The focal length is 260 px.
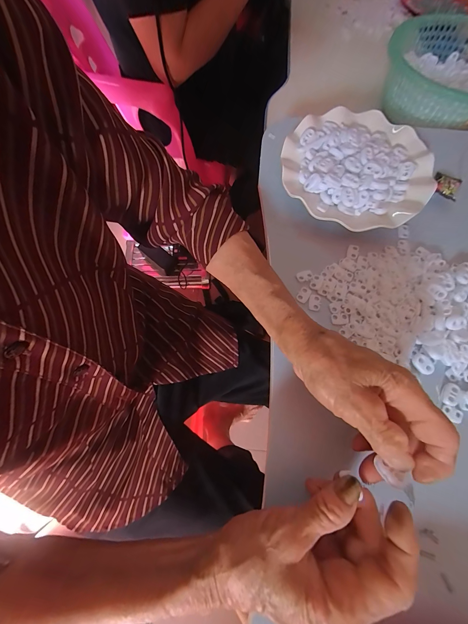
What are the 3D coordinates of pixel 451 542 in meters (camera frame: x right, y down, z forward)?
(0.177, 0.187, 0.209)

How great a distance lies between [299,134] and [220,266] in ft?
0.70

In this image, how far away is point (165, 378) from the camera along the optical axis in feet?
1.27

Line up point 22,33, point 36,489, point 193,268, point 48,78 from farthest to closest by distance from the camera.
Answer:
point 193,268, point 36,489, point 48,78, point 22,33

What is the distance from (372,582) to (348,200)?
0.32 m

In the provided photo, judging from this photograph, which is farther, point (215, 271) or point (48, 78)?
point (215, 271)

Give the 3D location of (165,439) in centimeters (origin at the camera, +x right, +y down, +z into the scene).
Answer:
(-9.7, 18.1, 36.4)

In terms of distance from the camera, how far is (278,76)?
2.609 feet

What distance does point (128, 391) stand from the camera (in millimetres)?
305

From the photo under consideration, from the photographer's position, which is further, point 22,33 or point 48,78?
point 48,78

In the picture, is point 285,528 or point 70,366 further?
point 70,366

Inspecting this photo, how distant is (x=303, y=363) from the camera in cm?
18.7

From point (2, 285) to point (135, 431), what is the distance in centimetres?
28.3

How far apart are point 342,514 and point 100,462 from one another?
1.019 ft

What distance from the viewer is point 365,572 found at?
152 mm

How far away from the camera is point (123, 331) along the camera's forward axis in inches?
11.96

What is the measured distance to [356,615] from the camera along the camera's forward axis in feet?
0.46

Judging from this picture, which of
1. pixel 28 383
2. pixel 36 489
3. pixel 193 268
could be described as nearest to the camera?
pixel 28 383

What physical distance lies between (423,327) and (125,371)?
0.34 meters

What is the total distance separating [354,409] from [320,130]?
13.46 inches

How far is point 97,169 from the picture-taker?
20.3 centimetres

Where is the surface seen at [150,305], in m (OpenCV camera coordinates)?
(-0.130, -0.010, 0.399)

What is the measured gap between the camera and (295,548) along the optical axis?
0.515 feet
